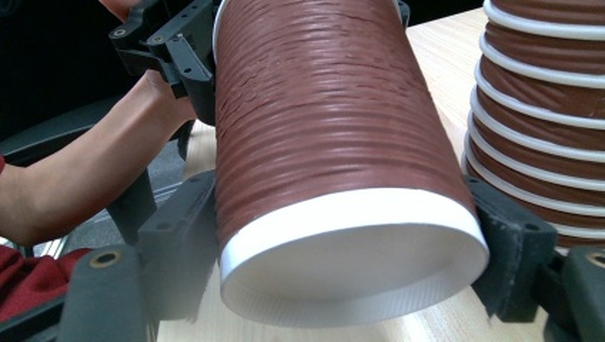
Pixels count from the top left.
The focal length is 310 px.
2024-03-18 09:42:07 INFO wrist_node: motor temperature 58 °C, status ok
1. Is the separation between pixel column 303, row 116 and the camera under 0.1 m?
Yes
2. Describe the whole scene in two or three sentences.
A dark gripper holds a brown ribbed cup with a white rim, tilted so its open end faces the camera. A stack of similar brown cups with white rims stands to the right on a light wooden surface. A person's arm and some red clothing are visible on the left, with a dark background behind.
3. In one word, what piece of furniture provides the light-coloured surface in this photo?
Table
4. Verify: pixel column 84, row 237 has smaller depth from the camera than pixel column 234, row 193.
No
5. What's the distance to pixel column 414, row 104 from the camera position? Measure in m. A rough figure will do. Digits only.
0.07
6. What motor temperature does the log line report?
58 °C
7. What's the depth to the cup @ column 321, row 143? Measure in m. A rough figure will do. Digits only.
0.06
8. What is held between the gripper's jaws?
A brown ribbed cup
